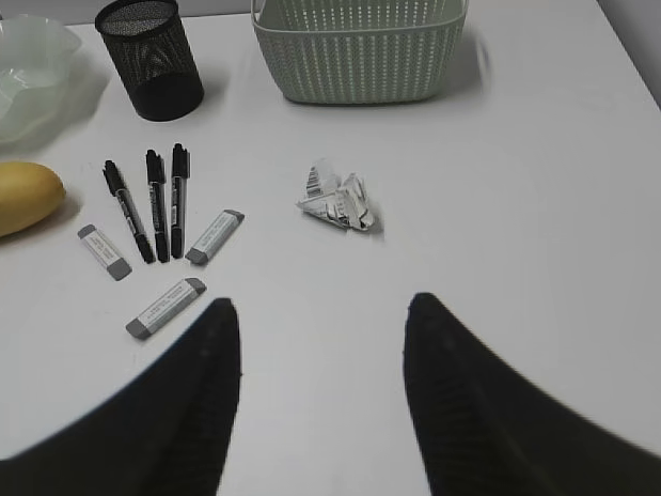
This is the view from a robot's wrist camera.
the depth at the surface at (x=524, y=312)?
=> Approximately 36.7 centimetres
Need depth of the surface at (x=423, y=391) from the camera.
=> Approximately 10.5 centimetres
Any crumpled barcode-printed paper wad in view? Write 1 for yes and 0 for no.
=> 1
